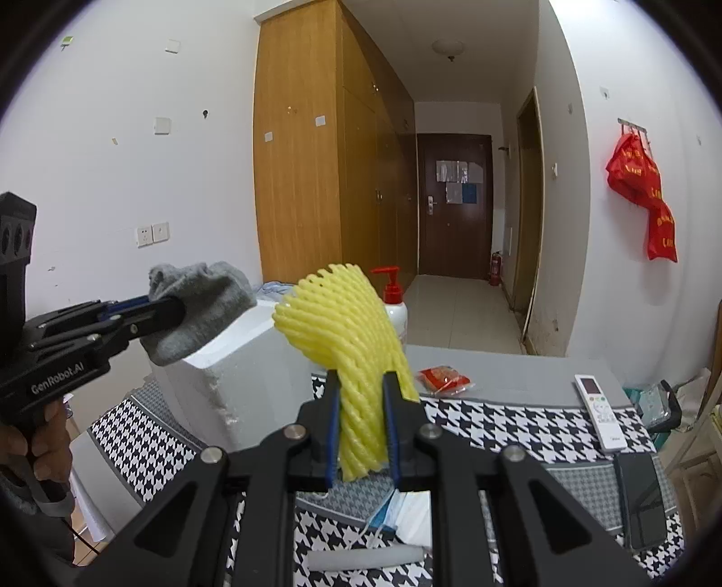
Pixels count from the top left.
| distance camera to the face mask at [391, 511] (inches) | 8.3 |
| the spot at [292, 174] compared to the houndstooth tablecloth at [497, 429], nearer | houndstooth tablecloth at [497, 429] |
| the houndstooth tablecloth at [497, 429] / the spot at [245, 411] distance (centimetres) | 33.6 |
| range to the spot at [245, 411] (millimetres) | 277 |
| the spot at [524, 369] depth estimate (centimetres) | 46.3 |
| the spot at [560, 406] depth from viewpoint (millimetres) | 349 |
